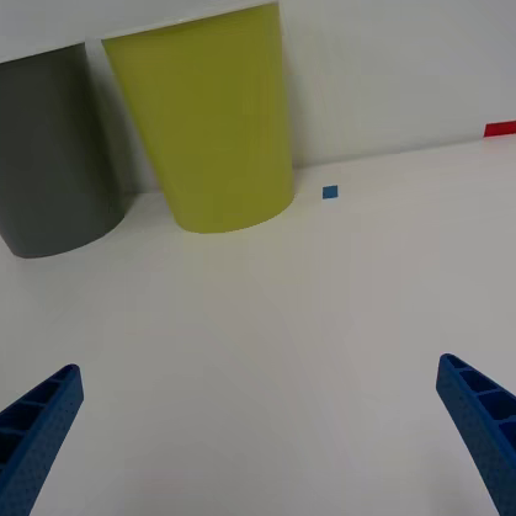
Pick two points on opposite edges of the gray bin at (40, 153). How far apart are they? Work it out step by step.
Actual size ≈ 22.5 cm
Opposite edges: (7, 62), (75, 248)
Size in the image = √((75 − 7)² + (248 − 62)²) = 198 px
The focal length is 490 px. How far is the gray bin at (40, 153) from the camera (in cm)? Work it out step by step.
Depth = focal length × actual size / size in the image = 490 × 22.5 / 198 = 55.7 cm
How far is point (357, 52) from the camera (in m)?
0.61
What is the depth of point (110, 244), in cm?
59.1
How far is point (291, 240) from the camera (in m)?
0.51
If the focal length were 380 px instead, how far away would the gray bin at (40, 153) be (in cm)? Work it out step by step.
Depth = focal length × actual size / size in the image = 380 × 22.5 / 198 = 43.2 cm
